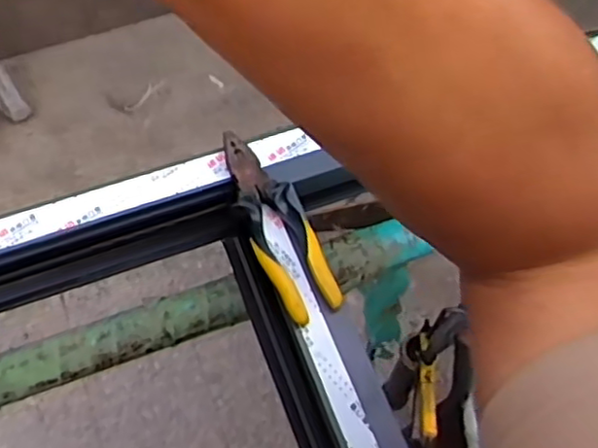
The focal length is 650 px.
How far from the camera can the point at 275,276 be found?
58.7cm

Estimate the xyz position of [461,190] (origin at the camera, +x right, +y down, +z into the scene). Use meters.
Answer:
(0.061, -0.012, 0.250)

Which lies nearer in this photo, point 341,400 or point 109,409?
point 341,400

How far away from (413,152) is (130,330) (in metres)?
0.489

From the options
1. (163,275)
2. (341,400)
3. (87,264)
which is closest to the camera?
(341,400)

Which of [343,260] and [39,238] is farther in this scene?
[343,260]

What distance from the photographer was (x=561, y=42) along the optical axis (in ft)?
0.753

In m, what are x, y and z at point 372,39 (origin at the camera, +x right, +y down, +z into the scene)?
(0.022, -0.055, 0.198)

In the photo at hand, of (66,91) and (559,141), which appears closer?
(559,141)

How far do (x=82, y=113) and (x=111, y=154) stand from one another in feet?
0.533

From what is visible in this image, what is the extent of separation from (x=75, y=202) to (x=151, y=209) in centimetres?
7.2

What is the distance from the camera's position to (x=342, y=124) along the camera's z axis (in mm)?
228

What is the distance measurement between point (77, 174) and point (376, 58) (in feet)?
6.690

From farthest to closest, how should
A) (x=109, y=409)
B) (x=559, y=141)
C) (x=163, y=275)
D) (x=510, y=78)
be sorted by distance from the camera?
(x=163, y=275)
(x=109, y=409)
(x=559, y=141)
(x=510, y=78)

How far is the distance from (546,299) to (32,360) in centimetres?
52.0

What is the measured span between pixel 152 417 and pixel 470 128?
5.654ft

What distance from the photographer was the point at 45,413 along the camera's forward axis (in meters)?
1.755

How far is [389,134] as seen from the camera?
22.5 cm

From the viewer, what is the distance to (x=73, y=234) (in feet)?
2.042

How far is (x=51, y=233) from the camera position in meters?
0.609

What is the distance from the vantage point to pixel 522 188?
0.813ft

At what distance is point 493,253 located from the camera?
0.921 feet

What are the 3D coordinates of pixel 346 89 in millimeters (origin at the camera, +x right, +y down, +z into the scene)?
(15, -43, 209)
